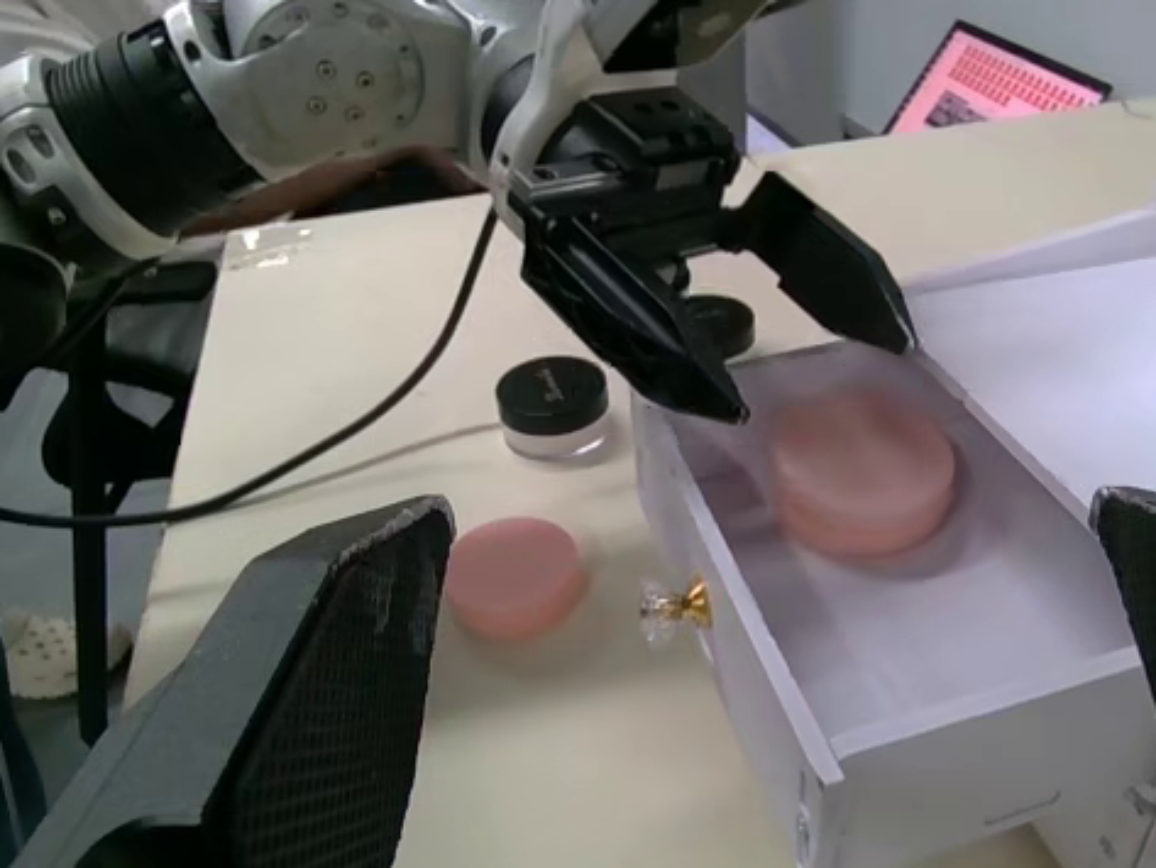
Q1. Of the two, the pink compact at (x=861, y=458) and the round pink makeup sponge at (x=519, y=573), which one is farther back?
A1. The round pink makeup sponge

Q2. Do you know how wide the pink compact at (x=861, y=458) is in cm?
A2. 5.2 cm

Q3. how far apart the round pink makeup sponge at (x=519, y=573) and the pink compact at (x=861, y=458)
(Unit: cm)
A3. 14.9 cm

